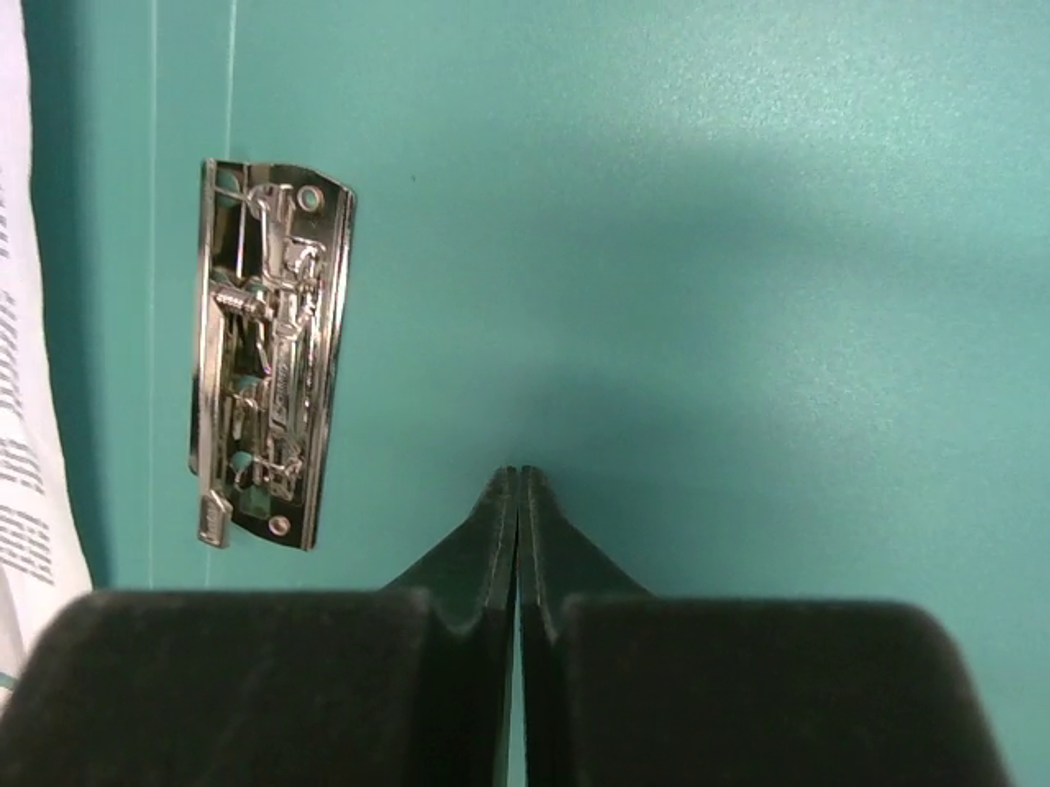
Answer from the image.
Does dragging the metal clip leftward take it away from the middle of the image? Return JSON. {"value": "yes"}
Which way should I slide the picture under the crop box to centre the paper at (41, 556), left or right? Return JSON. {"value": "right"}
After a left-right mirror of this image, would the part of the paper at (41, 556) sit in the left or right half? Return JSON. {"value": "right"}
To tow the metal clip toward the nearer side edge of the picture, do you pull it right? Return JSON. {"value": "no"}
